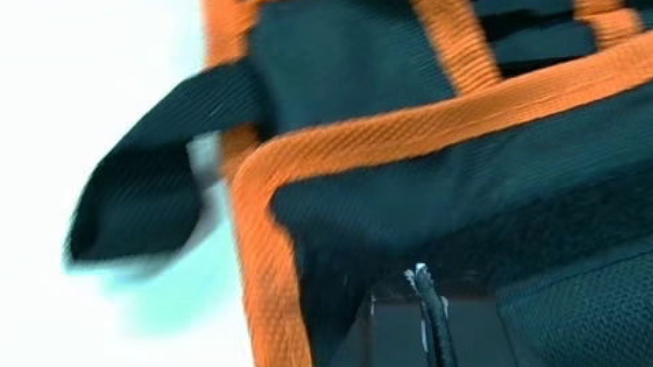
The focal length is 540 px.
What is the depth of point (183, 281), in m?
0.108
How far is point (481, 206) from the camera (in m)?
0.103
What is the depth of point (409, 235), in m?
0.102
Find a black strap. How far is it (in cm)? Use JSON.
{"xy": [139, 208], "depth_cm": 11.0}
